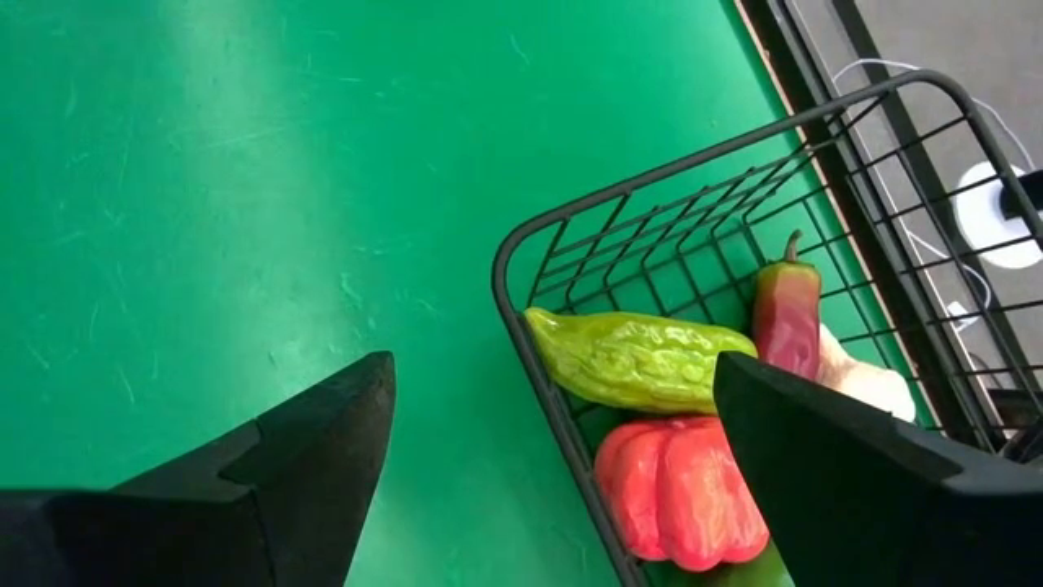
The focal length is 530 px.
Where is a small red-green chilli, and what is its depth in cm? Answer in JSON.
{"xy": [787, 318], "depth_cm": 28.2}
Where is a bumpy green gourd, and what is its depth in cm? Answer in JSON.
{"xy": [634, 359], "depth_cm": 25.2}
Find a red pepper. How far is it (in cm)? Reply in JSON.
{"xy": [677, 488], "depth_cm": 22.6}
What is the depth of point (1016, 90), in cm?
147.7
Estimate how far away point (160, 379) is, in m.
0.266
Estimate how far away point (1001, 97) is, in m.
1.464
